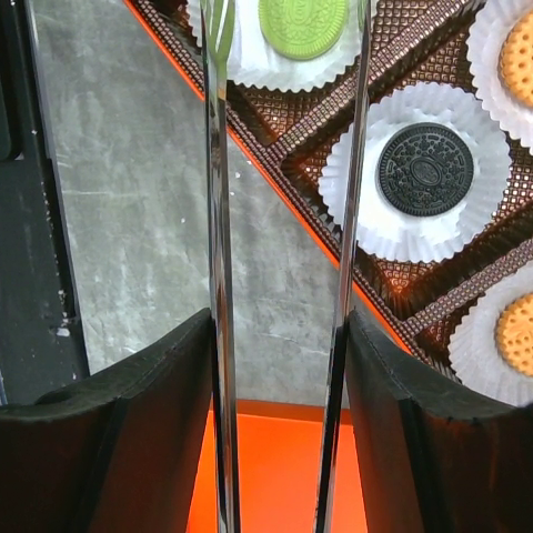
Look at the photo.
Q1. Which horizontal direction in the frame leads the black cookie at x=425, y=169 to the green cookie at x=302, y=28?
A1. left

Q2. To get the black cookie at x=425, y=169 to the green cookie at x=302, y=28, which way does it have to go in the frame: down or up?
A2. up

